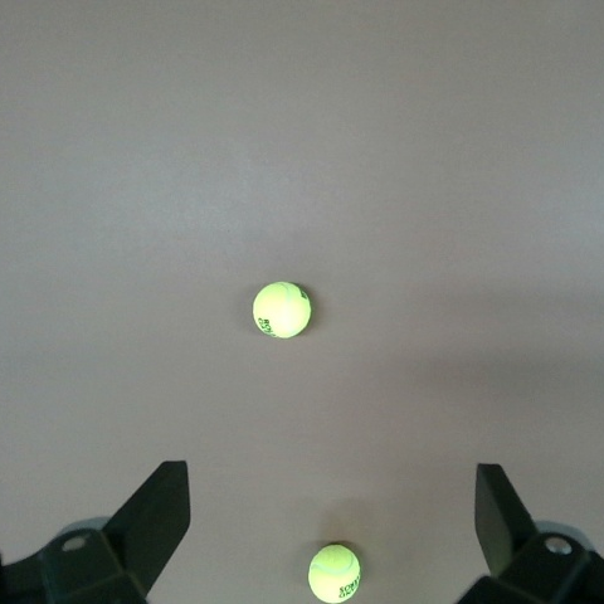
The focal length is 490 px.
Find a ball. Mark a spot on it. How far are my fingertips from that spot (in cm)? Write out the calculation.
Where the fingertips would meet: at (331, 491), depth ≈ 16.4 cm
Ball: at (335, 571), depth ≈ 61.2 cm
Forward = object depth − fingertip depth = 61.2 − 16.4 = 44.8 cm
Right of the fingertips ≈ -2.4 cm
Down from the fingertips ≈ 27.2 cm
Distance = √(forward² + right² + down²) = √(44.8² + (-2.4)² + 27.2²) = 52.5 cm
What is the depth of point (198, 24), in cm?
58.3
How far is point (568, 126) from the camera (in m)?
0.594
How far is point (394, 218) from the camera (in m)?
0.610
